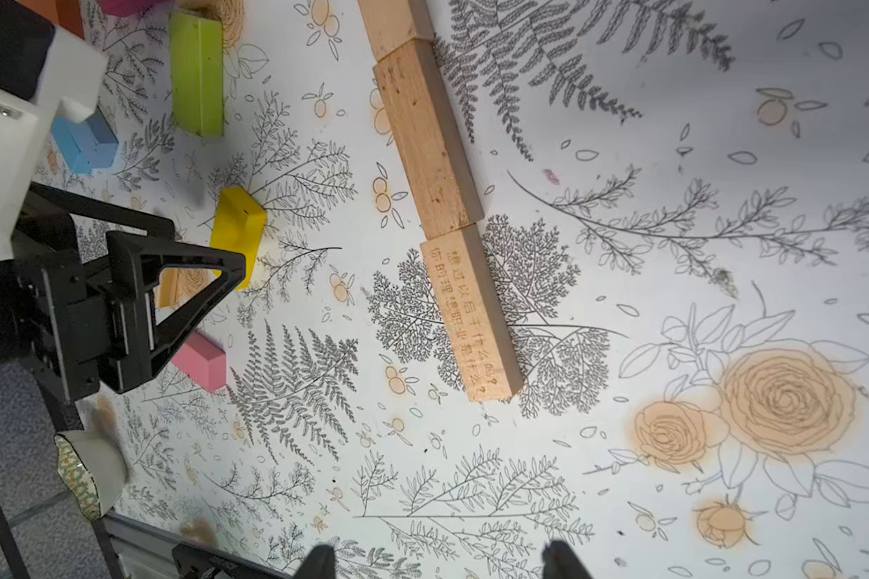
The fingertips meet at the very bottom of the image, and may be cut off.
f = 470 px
Query: Identify whether the yellow block @ (x=238, y=226) is left or right of the gripper in the image.
[A] right [B] left
Result: B
Query: how far the green block @ (x=196, y=33) from gripper fingers
[A] 135 mm [B] 291 mm
Result: B
Query: How far ahead of the fingertips, along the gripper's axis, is the yellow block @ (x=238, y=226)?
[A] 143 mm [B] 95 mm [C] 216 mm [D] 63 mm
Result: C
